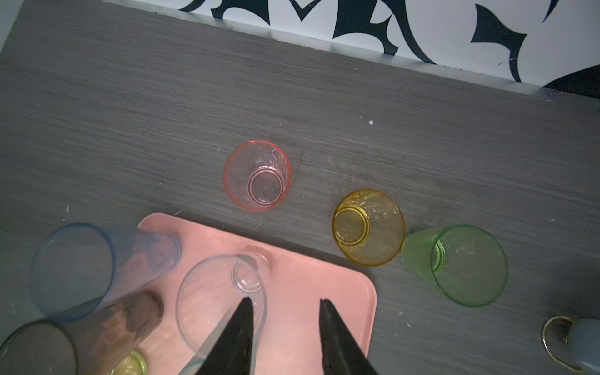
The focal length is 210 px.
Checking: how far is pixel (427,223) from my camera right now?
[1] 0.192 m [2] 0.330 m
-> [2]
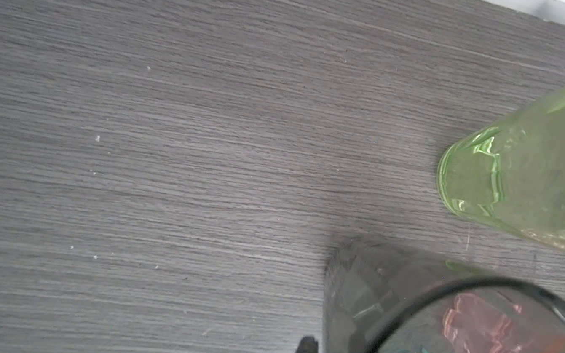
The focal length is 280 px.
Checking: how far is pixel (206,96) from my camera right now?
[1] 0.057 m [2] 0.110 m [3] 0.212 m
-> [3]
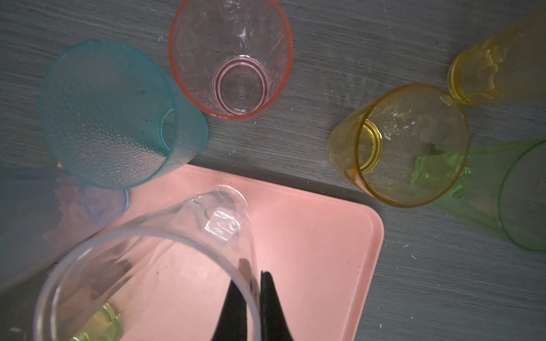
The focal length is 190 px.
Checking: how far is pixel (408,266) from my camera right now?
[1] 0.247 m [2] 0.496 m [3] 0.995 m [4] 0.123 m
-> [1]
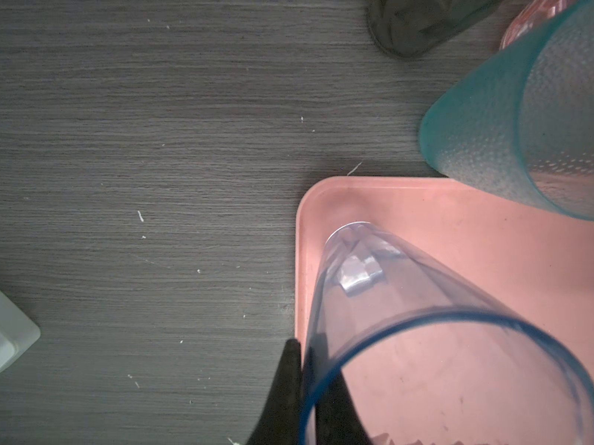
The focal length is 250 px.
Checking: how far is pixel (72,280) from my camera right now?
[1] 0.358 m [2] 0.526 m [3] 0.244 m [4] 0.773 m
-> [3]
